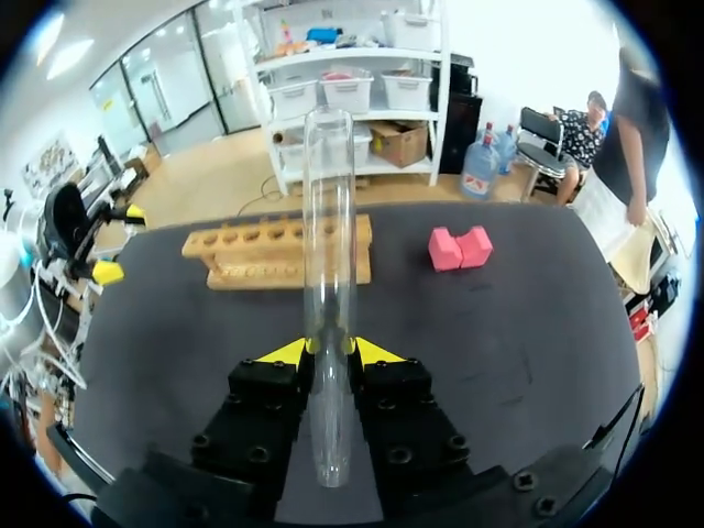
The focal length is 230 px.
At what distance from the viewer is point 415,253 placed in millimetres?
325

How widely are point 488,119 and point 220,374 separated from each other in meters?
2.35

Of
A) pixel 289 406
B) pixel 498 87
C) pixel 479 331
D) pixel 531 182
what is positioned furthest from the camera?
pixel 498 87

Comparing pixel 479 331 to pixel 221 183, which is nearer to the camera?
pixel 479 331

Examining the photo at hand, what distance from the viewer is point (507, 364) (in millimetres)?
206

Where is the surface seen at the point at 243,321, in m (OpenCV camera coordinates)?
(-0.124, 0.087, 0.281)

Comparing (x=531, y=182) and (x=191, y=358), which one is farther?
(x=531, y=182)

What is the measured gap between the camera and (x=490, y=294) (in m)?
0.27

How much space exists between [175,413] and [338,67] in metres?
1.47

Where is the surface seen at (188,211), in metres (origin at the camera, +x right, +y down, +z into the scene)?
(-1.391, -0.414, 1.823)

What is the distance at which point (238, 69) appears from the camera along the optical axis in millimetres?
2199

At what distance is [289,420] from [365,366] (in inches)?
1.39

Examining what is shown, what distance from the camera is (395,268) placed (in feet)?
1.02

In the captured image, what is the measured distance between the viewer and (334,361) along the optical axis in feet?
0.31

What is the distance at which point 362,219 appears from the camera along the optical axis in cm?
25.4

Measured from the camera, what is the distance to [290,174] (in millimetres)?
1603

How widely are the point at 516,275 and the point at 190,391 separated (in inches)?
19.31

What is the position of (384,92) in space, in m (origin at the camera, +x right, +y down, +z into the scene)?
(0.291, -1.022, 1.174)

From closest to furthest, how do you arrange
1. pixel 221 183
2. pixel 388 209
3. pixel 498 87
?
pixel 388 209
pixel 498 87
pixel 221 183

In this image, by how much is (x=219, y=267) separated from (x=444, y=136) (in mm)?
1728

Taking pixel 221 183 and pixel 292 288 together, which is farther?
pixel 221 183

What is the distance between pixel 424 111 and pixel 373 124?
1.167 ft

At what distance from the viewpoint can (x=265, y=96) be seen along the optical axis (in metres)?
1.18
